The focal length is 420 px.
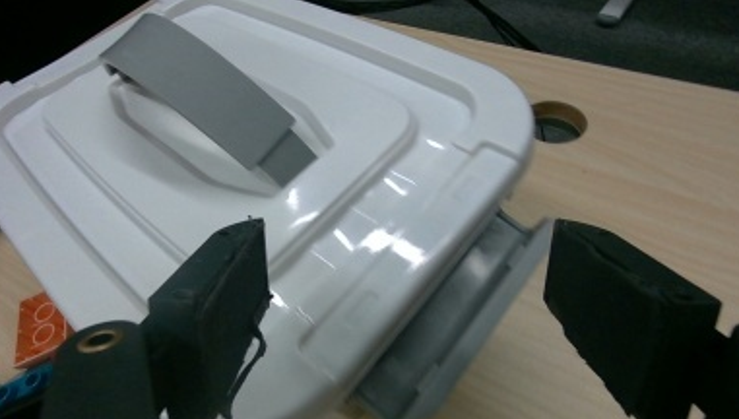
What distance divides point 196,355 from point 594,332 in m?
0.072

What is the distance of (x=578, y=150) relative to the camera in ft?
1.019

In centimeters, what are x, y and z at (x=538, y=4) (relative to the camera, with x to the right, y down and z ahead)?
(63.5, -77.0, 159.0)

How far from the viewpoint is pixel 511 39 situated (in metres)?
1.480

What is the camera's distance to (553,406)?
0.693ft

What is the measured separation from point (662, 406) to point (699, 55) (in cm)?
165.3

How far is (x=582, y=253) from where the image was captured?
84 millimetres

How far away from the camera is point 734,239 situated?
0.252m

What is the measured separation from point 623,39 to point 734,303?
4.809 ft

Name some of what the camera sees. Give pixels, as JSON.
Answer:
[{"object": "grey handle", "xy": [202, 88]}, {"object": "grey latch", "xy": [462, 313]}, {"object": "lid", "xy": [251, 150]}]

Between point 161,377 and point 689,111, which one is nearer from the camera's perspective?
point 161,377

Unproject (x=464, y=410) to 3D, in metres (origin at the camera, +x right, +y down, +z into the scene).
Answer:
(0.049, 0.104, 0.216)

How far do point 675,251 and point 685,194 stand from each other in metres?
0.047

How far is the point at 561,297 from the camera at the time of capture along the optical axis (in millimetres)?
91

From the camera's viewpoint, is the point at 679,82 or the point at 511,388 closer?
the point at 511,388

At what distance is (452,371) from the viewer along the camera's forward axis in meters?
0.227

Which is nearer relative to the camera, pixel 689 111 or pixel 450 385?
pixel 450 385

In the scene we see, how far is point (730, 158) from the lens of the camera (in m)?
0.288
